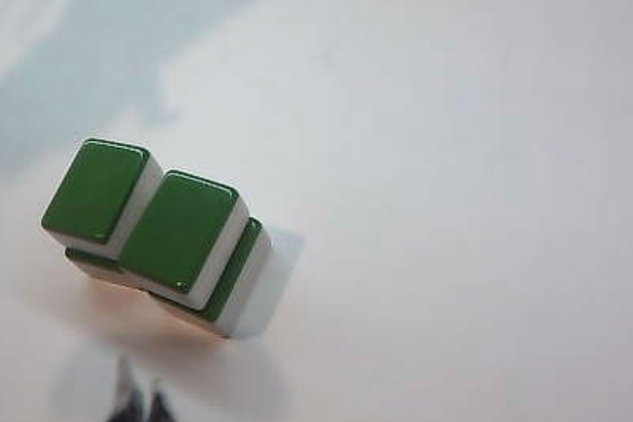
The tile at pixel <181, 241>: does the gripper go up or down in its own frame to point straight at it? Down.
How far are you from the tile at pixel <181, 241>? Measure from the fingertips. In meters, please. 0.165 meters.
